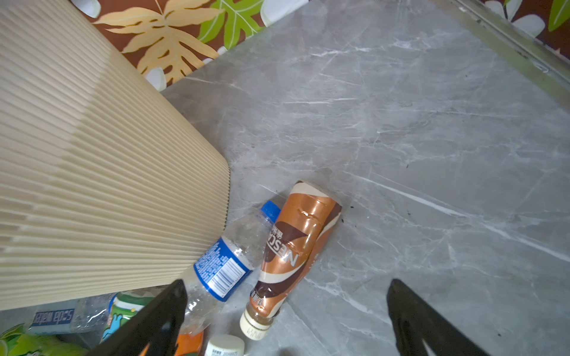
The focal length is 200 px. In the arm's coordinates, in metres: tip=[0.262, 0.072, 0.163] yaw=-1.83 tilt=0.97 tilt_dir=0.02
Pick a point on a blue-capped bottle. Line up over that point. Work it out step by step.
Blue-capped bottle: pixel (212, 278)
Where the gripper would land: (334, 284)
Offset right in the picture: about -0.117 m
Offset up in the picture: about 0.006 m
Picture right, in the arm's axes = (cos(yaw), sin(yaw)) = (cos(-1.83), sin(-1.83)) = (-0.256, -0.967)
Picture up, in the arm's axes = (-sin(yaw), cos(yaw)) = (0.967, -0.256)
Move = offset right * picture right + offset up * picture up = -0.117 * (-0.256, -0.967) + 0.006 * (0.967, -0.256) = (0.036, 0.112) m
Target = tip + move = (0.262, 0.072) + (0.036, 0.112) = (0.298, 0.184) m
Distance to move = sqrt(0.036^2 + 0.112^2) = 0.118 m
Already lined up (within 0.02 m)? 0.118 >= 0.02, so no
